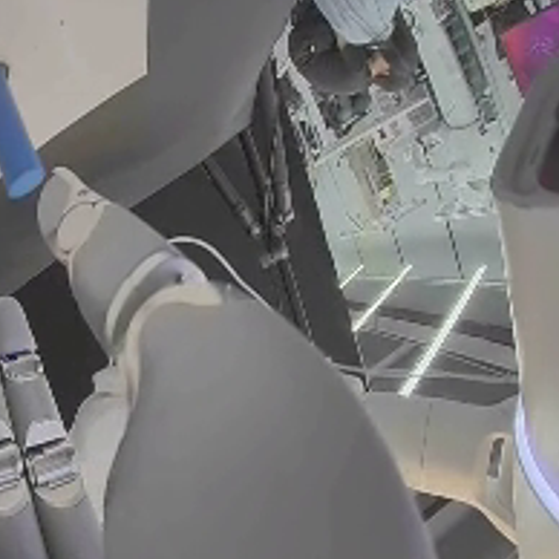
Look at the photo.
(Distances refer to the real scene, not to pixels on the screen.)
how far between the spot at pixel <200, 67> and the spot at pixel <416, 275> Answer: I get 4.6 metres.
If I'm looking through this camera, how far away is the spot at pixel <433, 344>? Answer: The spot at pixel <433, 344> sits about 4.2 metres away.
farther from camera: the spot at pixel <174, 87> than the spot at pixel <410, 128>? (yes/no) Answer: no
